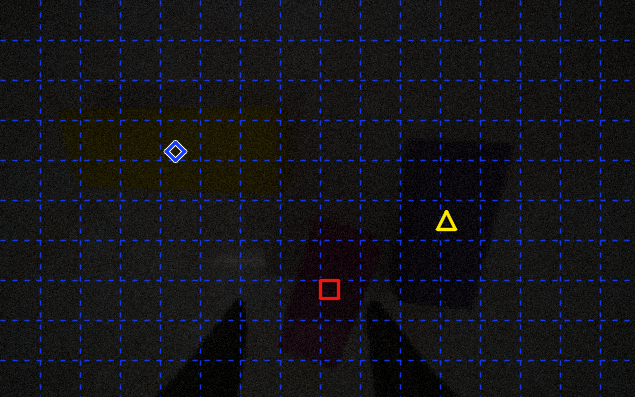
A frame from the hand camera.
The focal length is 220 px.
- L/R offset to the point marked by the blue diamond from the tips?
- 2.2 inches left
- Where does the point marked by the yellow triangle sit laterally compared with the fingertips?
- 1.9 inches right
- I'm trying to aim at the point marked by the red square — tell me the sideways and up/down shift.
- 0.3 inches right, 0.5 inches up
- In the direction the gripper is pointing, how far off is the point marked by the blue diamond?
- roughly 0.9 inches
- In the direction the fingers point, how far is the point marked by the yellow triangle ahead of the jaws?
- roughly 0.3 inches
